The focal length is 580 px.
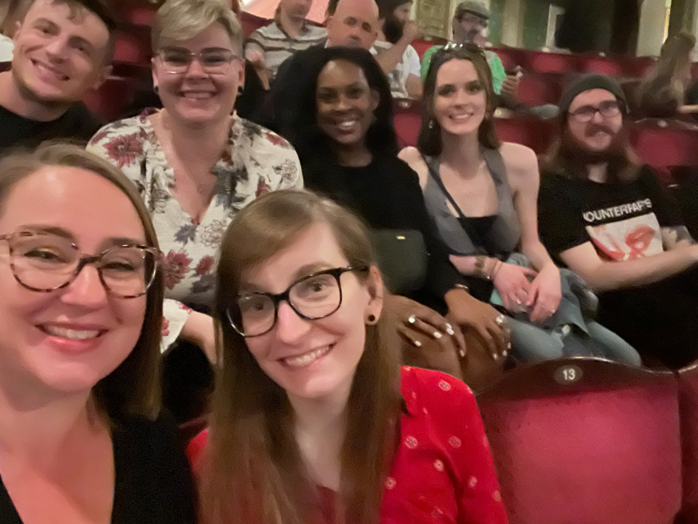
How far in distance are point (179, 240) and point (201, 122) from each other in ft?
0.70

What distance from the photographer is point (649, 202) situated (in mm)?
1525

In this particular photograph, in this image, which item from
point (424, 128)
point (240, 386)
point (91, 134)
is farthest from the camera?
point (424, 128)

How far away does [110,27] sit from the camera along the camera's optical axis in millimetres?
1054

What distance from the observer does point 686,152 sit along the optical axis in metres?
2.23

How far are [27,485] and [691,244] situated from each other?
61.5 inches

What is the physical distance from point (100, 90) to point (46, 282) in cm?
109

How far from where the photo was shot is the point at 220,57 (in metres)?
1.00

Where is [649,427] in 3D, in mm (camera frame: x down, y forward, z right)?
(292, 1034, 530)

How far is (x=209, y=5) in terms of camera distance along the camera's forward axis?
979 millimetres

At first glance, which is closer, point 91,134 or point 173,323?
point 173,323

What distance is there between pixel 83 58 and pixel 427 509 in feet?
3.03

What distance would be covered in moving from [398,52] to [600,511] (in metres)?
1.39

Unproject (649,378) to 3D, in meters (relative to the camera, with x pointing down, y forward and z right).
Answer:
(0.21, 1.05, 0.54)

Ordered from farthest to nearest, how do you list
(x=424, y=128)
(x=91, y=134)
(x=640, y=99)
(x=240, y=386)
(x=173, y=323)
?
(x=640, y=99) > (x=424, y=128) > (x=91, y=134) > (x=173, y=323) > (x=240, y=386)

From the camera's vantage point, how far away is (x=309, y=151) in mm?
1209

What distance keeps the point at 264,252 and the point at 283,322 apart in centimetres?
8

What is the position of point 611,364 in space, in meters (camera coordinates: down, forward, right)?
(0.18, 1.03, 0.46)

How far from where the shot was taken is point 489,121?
4.53 ft

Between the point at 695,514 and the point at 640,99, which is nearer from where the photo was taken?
the point at 695,514

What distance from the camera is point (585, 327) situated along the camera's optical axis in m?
1.31

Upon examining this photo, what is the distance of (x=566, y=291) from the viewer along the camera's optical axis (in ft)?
4.34

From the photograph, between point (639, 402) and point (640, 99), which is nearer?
point (639, 402)
